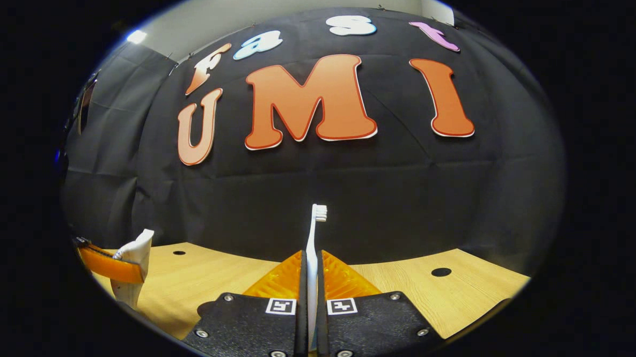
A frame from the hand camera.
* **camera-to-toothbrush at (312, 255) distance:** 0.129 m.
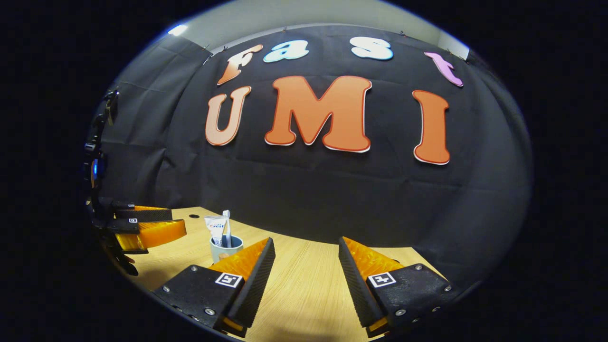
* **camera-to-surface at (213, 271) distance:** 0.064 m.
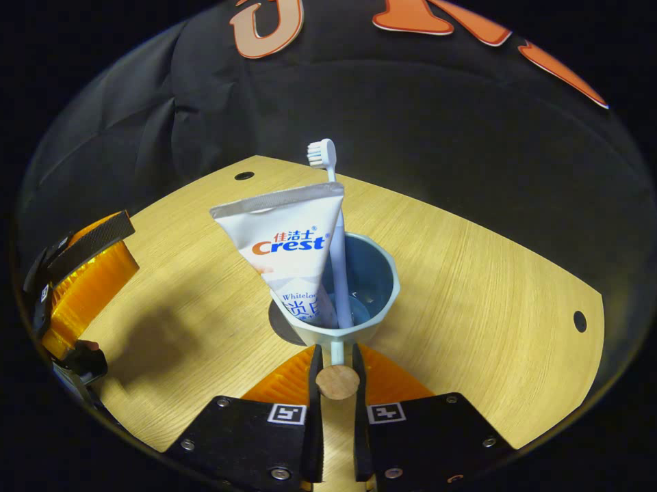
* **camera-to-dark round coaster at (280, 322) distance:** 0.209 m.
